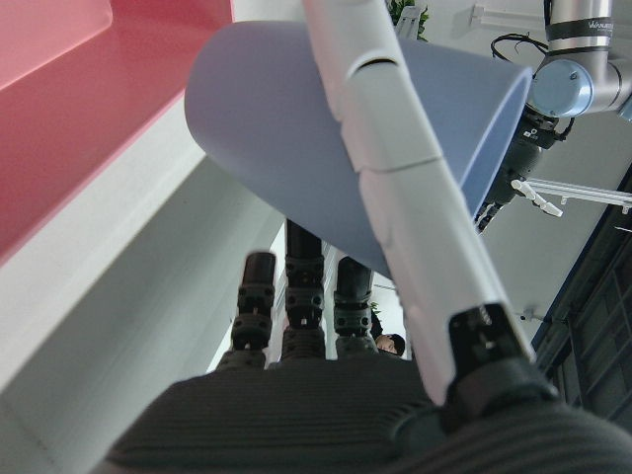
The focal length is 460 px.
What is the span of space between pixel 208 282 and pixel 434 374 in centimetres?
60.0

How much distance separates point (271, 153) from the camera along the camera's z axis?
0.432 feet

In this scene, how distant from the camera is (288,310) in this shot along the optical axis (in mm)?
201

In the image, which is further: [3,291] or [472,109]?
[3,291]

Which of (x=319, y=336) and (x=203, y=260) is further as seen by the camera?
(x=203, y=260)

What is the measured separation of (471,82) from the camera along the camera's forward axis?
0.368 ft

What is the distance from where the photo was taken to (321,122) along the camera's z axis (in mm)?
121

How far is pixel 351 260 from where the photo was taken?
0.196 metres

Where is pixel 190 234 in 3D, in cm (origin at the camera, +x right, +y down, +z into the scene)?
(-15.8, -0.7, 57.0)

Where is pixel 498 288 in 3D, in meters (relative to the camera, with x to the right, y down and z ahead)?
(0.030, 0.008, 0.076)

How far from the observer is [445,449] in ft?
0.228

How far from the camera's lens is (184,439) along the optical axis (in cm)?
8.2

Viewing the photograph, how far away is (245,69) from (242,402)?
0.316 ft

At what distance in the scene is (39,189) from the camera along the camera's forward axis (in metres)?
0.218

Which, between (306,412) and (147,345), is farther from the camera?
(147,345)

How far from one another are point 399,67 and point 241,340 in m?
0.128

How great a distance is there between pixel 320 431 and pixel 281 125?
0.266 feet

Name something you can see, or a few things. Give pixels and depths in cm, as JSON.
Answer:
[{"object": "cup", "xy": [295, 128], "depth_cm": 12.5}]
